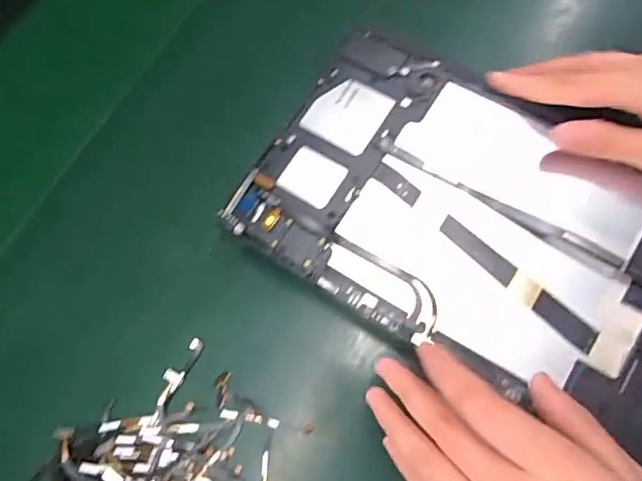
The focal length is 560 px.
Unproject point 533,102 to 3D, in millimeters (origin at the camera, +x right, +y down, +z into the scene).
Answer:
(118, -77, 327)

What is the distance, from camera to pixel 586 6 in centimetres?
40.9

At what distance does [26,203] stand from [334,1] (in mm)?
255

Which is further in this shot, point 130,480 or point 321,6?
point 321,6

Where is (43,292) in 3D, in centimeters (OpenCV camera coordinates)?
(-17.3, 3.2, 34.2)

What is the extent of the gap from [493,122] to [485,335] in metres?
0.138

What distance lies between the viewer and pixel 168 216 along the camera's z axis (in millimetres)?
362

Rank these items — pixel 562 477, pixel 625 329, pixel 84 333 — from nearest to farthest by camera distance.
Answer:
pixel 562 477
pixel 625 329
pixel 84 333

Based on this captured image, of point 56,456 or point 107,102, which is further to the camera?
point 107,102

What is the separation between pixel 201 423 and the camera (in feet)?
1.009

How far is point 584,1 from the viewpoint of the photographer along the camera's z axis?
409mm

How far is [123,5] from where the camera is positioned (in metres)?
0.411

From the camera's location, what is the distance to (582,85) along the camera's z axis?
311mm

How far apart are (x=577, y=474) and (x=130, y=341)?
240mm

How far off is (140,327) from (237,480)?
0.106 meters

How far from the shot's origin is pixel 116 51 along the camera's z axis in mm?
402

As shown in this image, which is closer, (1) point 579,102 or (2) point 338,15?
(1) point 579,102

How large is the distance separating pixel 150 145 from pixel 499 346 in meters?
0.261

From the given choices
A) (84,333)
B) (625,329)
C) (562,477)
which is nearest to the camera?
(562,477)

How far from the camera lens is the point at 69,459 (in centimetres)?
30.1

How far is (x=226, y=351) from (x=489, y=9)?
12.14 inches

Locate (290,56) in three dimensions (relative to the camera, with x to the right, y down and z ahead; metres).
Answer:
(-0.021, -0.125, 0.392)

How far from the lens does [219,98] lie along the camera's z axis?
0.384 metres
